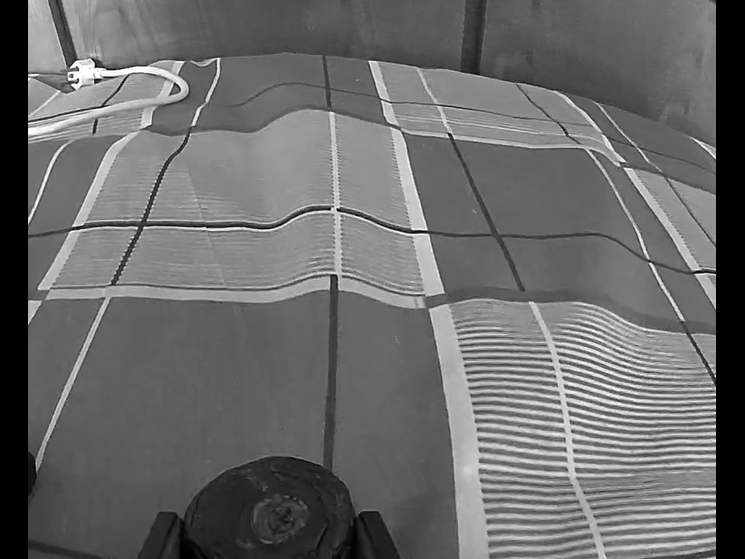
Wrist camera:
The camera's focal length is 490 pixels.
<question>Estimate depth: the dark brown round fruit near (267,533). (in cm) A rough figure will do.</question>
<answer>10 cm.</answer>
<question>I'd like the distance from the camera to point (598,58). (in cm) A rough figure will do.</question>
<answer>43 cm.</answer>
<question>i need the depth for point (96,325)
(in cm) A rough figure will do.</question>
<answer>17 cm.</answer>
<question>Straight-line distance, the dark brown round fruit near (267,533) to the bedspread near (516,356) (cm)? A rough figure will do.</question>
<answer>11 cm.</answer>
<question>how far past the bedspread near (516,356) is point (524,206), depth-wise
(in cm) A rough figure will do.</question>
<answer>8 cm.</answer>
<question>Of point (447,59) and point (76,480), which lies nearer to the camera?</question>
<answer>Point (76,480).</answer>
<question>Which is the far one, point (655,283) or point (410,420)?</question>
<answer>Point (655,283).</answer>
